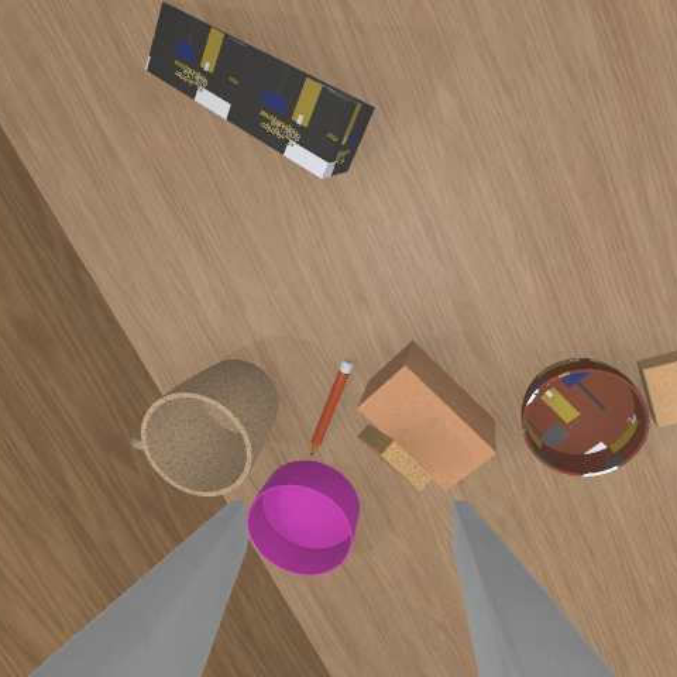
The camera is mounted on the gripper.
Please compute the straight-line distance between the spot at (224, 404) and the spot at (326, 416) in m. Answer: 0.111 metres.
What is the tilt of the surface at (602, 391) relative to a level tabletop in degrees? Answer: 0 degrees.
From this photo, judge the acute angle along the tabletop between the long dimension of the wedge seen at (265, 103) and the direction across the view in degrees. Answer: 24 degrees.
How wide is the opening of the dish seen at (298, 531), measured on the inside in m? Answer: 0.102 metres.
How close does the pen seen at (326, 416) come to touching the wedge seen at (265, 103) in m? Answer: 0.164 metres.
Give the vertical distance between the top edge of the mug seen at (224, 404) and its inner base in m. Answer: 0.088 metres.
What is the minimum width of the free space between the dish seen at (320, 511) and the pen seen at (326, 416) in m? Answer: 0.009 metres.
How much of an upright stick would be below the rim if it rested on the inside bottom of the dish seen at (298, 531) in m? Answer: 0.035 metres.
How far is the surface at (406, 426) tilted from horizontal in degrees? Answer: 0 degrees.
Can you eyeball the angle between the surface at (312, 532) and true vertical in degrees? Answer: 90 degrees.
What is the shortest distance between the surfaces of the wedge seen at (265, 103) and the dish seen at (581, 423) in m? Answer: 0.232 metres.
